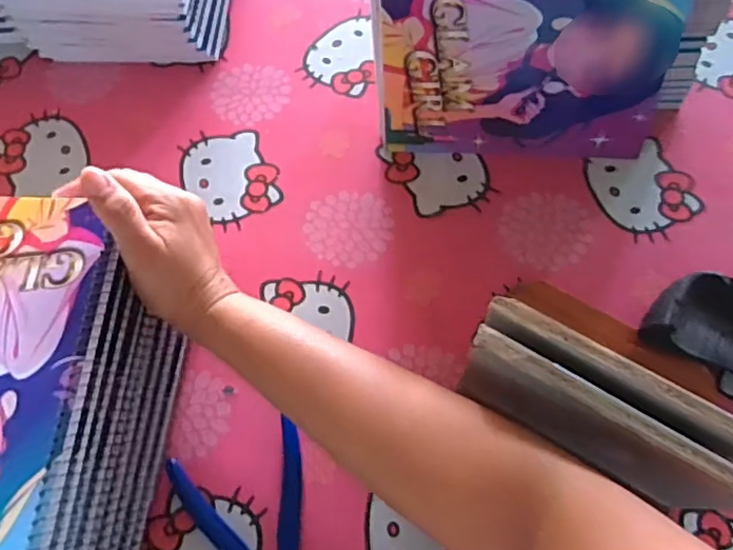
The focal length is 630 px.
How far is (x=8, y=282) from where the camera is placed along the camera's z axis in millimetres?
360

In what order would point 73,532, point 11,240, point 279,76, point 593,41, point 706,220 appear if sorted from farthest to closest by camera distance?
point 279,76 > point 706,220 > point 593,41 > point 11,240 > point 73,532

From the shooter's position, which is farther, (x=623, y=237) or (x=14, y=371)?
(x=623, y=237)

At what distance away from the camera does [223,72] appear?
53.6cm

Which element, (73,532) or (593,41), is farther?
(593,41)

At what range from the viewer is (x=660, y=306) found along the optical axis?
1.359 ft

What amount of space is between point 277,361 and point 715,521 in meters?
0.28

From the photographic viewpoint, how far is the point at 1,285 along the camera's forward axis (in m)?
0.36

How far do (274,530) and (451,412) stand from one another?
0.511 feet

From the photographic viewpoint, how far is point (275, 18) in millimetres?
552

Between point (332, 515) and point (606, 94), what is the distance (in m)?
0.34

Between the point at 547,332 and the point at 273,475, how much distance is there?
0.677 ft

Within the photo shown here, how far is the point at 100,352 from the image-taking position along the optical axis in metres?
0.36

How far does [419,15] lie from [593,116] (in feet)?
0.51

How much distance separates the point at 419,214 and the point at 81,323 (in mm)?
244

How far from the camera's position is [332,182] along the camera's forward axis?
491 millimetres

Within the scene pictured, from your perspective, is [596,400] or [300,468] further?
[300,468]

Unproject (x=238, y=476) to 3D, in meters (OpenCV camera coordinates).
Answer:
(-0.082, 0.130, 0.420)

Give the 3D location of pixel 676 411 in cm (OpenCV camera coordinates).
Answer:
(15.0, 6.5, 30.3)

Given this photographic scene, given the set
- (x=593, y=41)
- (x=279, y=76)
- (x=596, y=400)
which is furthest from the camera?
(x=279, y=76)

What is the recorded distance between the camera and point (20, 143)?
52.4 cm

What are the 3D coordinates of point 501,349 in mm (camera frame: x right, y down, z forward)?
(69, 37, 320)

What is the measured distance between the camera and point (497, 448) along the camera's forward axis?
0.31 m
